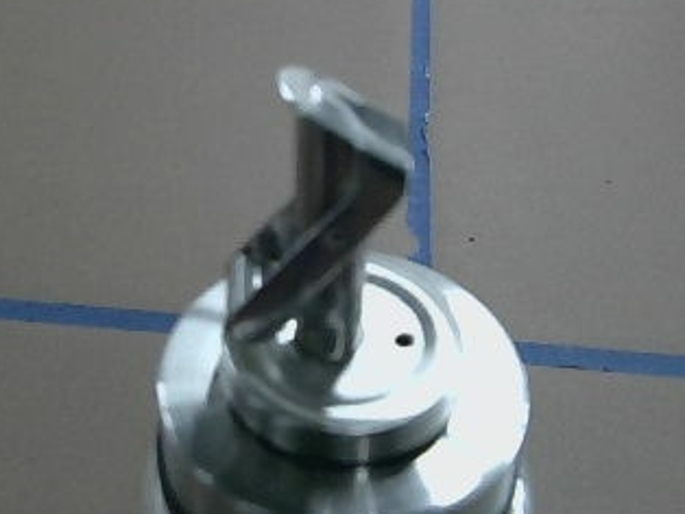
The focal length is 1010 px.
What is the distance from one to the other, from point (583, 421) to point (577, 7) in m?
0.278

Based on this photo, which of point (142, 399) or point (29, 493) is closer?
point (29, 493)

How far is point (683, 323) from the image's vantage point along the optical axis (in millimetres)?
380

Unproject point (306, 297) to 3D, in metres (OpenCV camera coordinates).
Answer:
(-0.004, 0.005, 0.123)

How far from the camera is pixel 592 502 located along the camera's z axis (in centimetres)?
32.2

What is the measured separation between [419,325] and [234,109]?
33.9cm

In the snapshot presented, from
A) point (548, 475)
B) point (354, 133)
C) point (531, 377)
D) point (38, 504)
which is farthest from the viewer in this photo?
point (531, 377)

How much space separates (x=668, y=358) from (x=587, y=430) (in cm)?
4.7

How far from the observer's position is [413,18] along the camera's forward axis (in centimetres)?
52.8

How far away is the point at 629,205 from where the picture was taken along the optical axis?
16.82 inches

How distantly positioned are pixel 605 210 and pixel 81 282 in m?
0.214

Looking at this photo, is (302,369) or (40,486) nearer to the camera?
(302,369)

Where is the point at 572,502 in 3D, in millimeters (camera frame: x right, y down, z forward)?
(71, 76, 321)

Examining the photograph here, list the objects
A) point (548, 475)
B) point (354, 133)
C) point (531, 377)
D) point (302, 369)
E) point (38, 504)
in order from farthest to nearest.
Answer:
point (531, 377), point (548, 475), point (38, 504), point (302, 369), point (354, 133)

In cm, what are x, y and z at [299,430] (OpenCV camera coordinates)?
(-0.5, 2.1, 12.5)

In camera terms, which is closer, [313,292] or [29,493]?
[313,292]

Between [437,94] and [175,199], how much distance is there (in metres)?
0.142

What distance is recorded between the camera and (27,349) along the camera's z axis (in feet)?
1.148

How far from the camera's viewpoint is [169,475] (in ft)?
0.448

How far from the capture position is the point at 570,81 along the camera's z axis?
0.493 metres

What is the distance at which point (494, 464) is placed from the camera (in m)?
0.132

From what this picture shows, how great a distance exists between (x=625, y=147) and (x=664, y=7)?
0.435ft

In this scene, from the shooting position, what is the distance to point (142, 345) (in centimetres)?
35.4
